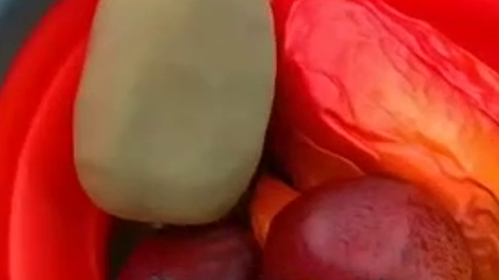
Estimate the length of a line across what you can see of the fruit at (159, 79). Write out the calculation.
Actual span ≈ 4.5 cm
Endpoints: (85, 63), (272, 104)
Span in the image = √((272 - 85)² + (104 - 63)²) = 191 px
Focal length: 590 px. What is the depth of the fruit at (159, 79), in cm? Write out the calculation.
Distance from the camera = focal length · actual span / span in the image = 590 · 4.5 / 191 = 13.9 cm
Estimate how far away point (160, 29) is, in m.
0.128
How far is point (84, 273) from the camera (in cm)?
14.8
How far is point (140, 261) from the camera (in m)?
0.150
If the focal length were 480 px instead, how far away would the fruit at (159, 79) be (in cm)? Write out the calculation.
Distance from the camera = focal length · actual span / span in the image = 480 · 4.5 / 191 = 11.3 cm
